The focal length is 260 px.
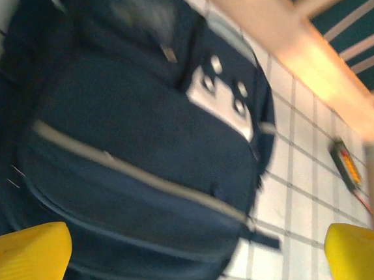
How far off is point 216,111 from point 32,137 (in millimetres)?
200

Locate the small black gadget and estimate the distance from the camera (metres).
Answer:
(345,164), 0.683 metres

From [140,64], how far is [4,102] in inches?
5.28

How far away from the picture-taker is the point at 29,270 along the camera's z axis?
0.240ft

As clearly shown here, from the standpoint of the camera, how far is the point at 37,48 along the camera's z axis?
0.856ft

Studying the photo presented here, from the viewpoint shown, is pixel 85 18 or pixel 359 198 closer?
pixel 85 18

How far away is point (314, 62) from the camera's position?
2.029 feet

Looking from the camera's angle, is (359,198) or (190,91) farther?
(359,198)

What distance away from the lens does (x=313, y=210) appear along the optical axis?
575mm

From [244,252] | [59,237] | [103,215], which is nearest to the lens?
[59,237]

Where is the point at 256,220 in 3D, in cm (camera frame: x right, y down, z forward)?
(12.5, 14.6, 45.9)

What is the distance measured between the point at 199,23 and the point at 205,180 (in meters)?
0.23

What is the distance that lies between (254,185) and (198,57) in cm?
18.1

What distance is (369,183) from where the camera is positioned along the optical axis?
0.84m

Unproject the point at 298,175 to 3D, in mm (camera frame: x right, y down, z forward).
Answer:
(252, 80, 573)

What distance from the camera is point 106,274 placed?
21.2cm

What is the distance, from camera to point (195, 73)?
1.063ft

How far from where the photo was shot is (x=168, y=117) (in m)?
0.28
